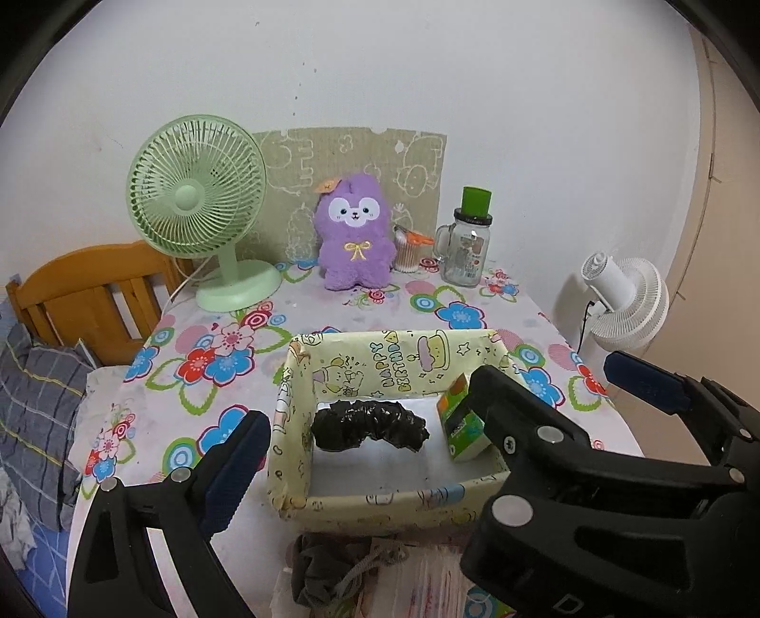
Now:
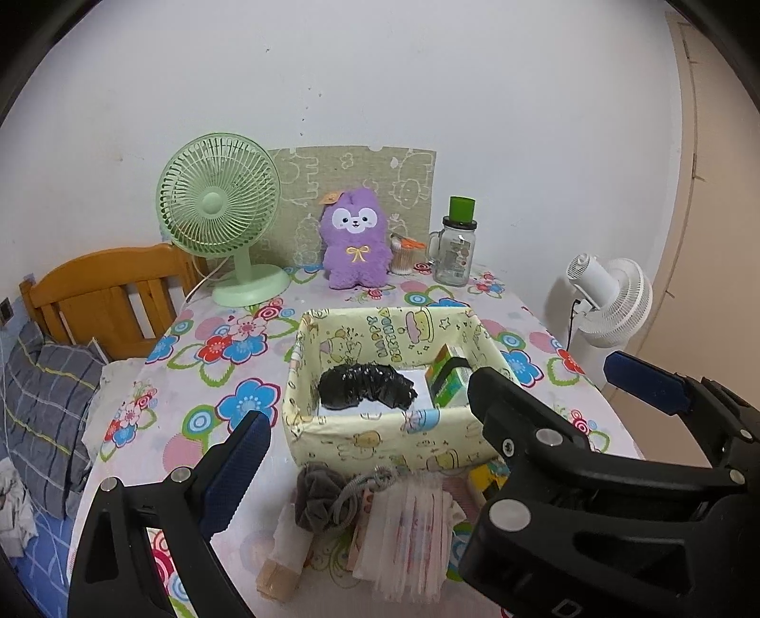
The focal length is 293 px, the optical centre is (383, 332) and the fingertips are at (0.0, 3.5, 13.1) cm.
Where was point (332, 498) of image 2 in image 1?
[334, 580]
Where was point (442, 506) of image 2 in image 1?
[458, 577]
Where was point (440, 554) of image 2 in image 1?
out of view
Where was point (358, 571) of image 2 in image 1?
out of view
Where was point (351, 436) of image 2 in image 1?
[355, 519]
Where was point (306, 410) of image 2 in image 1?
[297, 472]
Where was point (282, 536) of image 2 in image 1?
[279, 607]
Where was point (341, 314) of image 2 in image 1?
[338, 340]
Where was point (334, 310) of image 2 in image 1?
[329, 335]
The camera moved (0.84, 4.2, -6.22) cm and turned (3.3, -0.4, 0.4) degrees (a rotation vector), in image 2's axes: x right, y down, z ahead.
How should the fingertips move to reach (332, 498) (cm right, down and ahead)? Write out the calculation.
In image 1: (334, 580)
Lens distortion: too large to triangulate
Estimated depth: about 19.0 cm
Right of the camera: about -3.7 cm
Down from the camera: about 12.3 cm
Offset = (right, down, depth) - fingertips = (-3.7, 12.3, 19.0) - (0.0, 3.5, 13.1) = (-3.7, 8.8, 5.9) cm
Would closing now pinch that exact spot? no
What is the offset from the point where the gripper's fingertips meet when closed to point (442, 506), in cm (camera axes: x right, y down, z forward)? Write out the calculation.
In image 1: (458, 577)
Lens distortion: too large to triangulate
Estimated depth: about 19.8 cm
Right of the camera: about 4.7 cm
Down from the camera: about 13.7 cm
Offset = (right, down, depth) - fingertips = (4.7, 13.7, 19.8) - (0.0, 3.5, 13.1) = (4.7, 10.2, 6.7) cm
Would closing now pinch that exact spot? no
